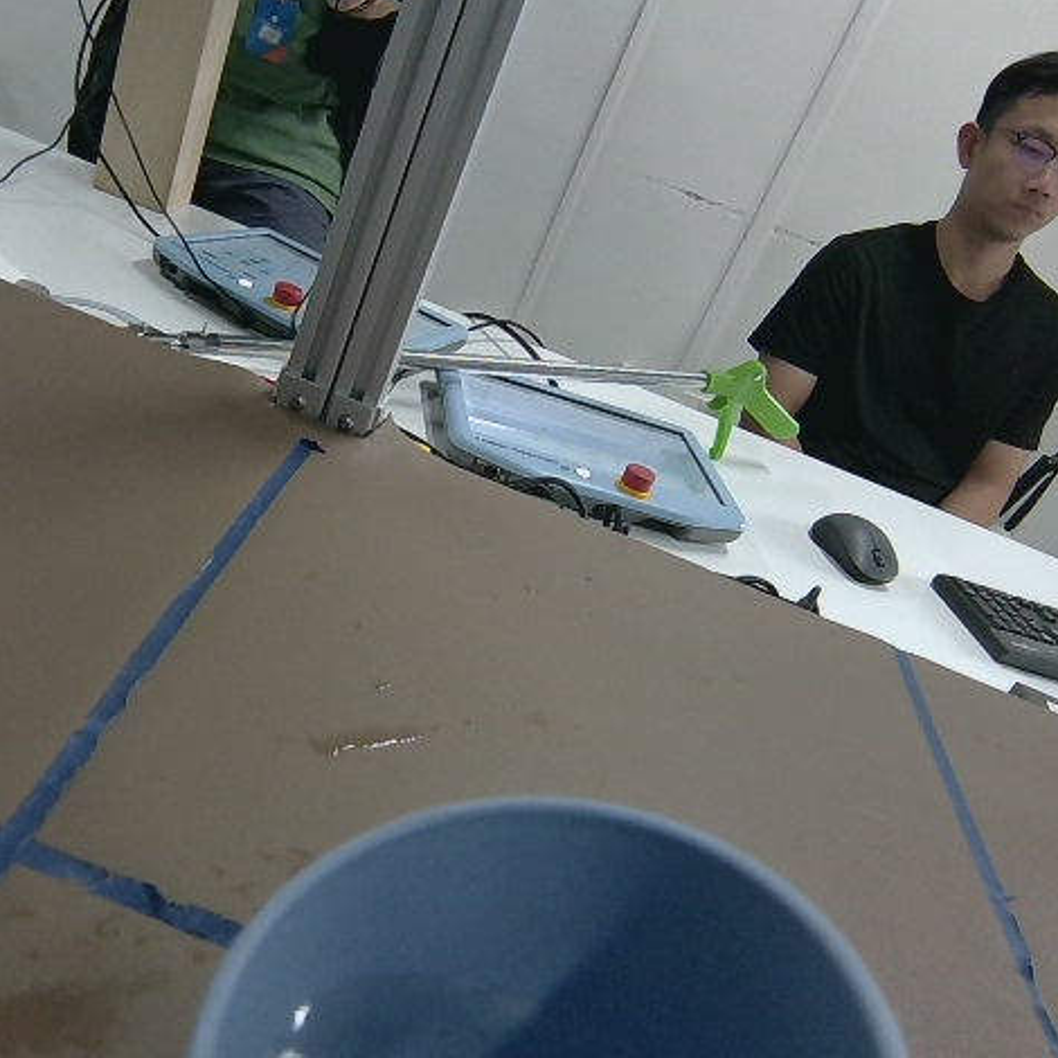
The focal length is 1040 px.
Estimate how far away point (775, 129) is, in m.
2.307
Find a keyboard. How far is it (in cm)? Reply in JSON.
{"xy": [1043, 640], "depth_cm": 102.4}
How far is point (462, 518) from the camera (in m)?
0.616
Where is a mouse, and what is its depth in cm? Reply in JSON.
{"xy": [858, 545], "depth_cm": 104.8}
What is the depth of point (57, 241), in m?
1.061
